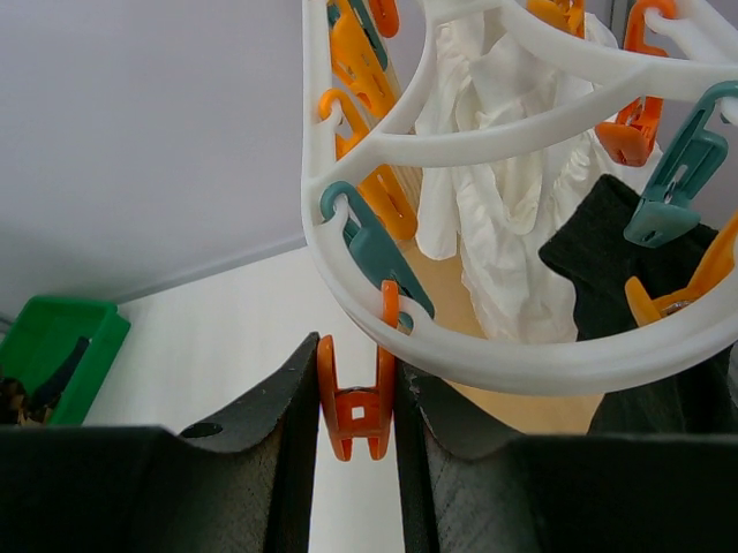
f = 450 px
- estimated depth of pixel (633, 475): 33 millimetres
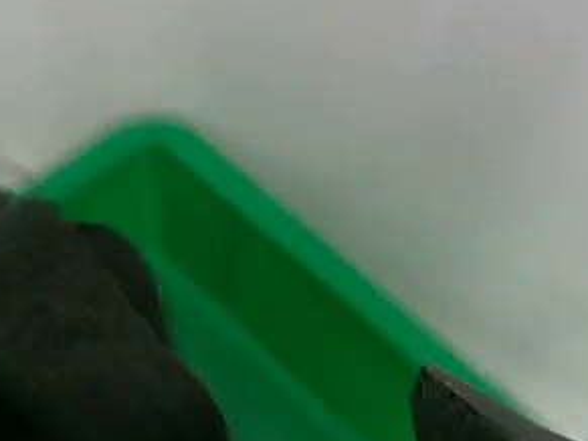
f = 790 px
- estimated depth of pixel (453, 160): 221 millimetres
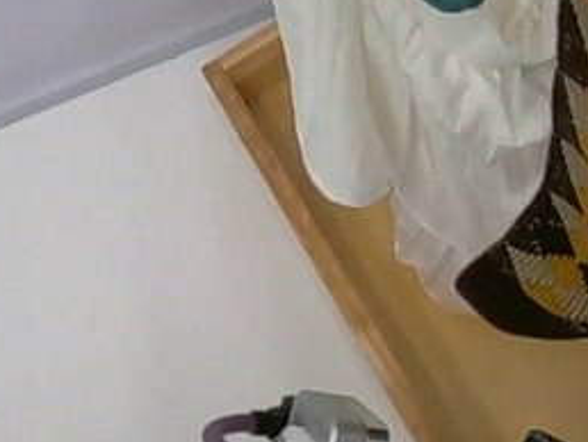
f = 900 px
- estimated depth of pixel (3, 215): 809 millimetres
